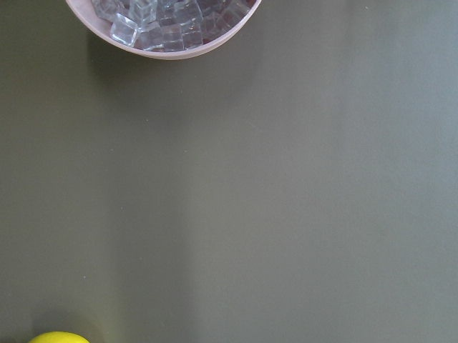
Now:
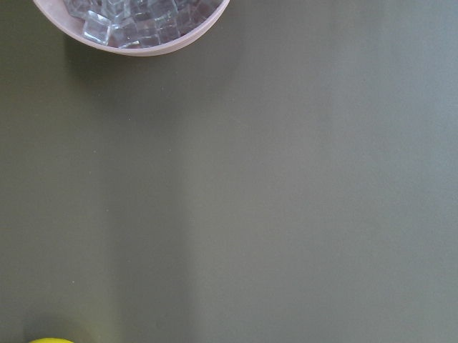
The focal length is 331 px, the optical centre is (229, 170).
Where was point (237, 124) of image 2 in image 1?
[253, 129]
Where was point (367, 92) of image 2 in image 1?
[379, 103]
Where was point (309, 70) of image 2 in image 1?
[324, 79]
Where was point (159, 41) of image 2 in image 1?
[183, 46]
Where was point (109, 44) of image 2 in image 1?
[134, 46]
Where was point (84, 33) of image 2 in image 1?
[111, 34]
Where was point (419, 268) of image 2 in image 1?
[423, 276]
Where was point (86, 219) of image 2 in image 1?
[101, 216]
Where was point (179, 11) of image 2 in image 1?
[204, 17]
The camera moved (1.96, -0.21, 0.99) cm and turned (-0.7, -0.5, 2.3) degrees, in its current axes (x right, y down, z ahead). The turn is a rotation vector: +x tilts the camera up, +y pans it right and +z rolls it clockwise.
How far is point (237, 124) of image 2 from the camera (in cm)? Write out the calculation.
Same point in image 1: (253, 129)
Lens distortion: small
Without the rotation = (253, 129) rotated by (0.7, 0.5, -2.3) degrees = (254, 124)
Parallax in x = 254 - 237 = 17 px
Pixels from centre = 254 - 229 = 25 px
Depth = (focal length × move right - pixels from centre × move ahead) / parallax = (331 × 1.96 - 25 × 0.99) / 17 = (648.76 - 24.75) / 17 = 624.01 / 17 = 36.7 cm
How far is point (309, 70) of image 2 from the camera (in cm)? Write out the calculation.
Same point in image 1: (324, 79)
Lens distortion: small
Without the rotation = (324, 79) rotated by (0.7, 0.5, -2.3) degrees = (324, 71)
Parallax in x = 324 - 309 = 15 px
Pixels from centre = 324 - 229 = 95 px
Depth = (focal length × move right - pixels from centre × move ahead) / parallax = (331 × 1.96 - 95 × 0.99) / 15 = (648.76 - 94.05) / 15 = 554.71 / 15 = 37.0 cm
